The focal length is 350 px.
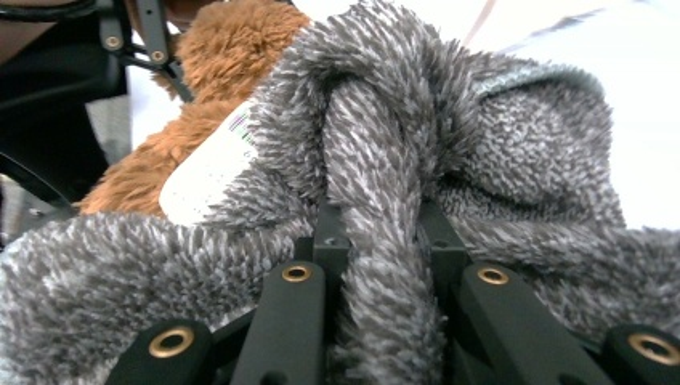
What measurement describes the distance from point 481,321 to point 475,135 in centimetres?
5.2

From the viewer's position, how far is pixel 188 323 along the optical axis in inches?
2.37

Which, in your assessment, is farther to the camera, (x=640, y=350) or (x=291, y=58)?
(x=291, y=58)

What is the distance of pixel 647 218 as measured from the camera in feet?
0.67

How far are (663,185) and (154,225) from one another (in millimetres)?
275

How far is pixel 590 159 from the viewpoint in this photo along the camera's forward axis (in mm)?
94

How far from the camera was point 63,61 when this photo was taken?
357 millimetres

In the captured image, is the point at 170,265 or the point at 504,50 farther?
the point at 504,50

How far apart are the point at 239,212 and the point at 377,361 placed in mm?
53

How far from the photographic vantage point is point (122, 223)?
0.09 metres

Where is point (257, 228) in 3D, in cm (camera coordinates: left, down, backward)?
(2.3, 1.0, -9.9)

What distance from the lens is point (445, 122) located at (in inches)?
3.55

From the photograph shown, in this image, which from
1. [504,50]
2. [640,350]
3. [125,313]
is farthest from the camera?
[504,50]

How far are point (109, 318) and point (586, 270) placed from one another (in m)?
0.12

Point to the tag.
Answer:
(212, 172)

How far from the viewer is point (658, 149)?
0.741 feet

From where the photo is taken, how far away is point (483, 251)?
0.09m

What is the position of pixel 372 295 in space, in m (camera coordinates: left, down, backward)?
(-0.007, 0.021, -0.071)
